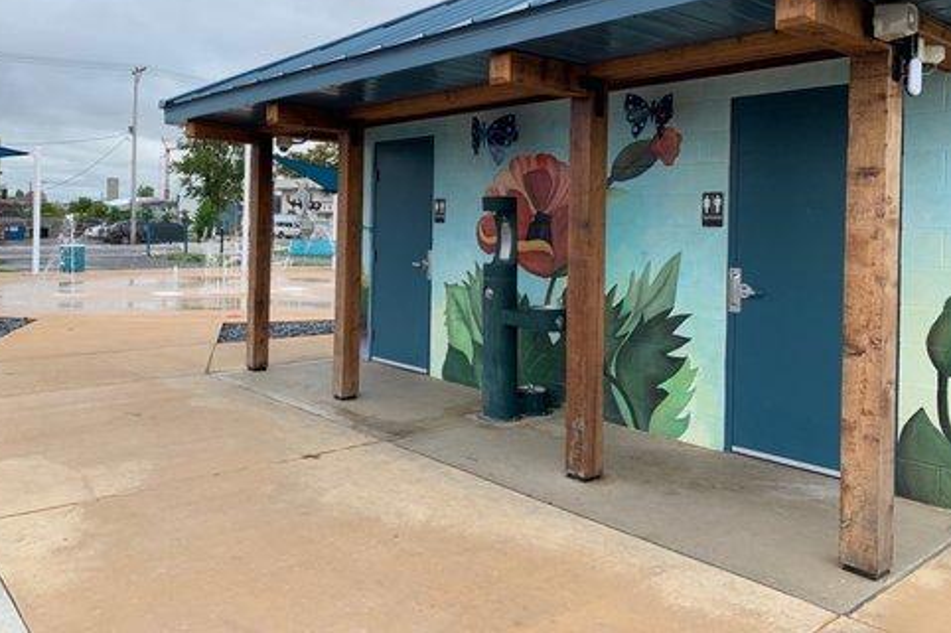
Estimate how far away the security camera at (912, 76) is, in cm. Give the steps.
Edge pixels: (915, 56), (912, 96)
Real size ≈ 17.2 cm
Apparent size = √((915 − 912)² + (96 − 56)²) = 40 px
Focal length ≈ 820 px
Depth = focal length × real size ÷ apparent size = 820 × 17.2 ÷ 40 = 352.6 cm
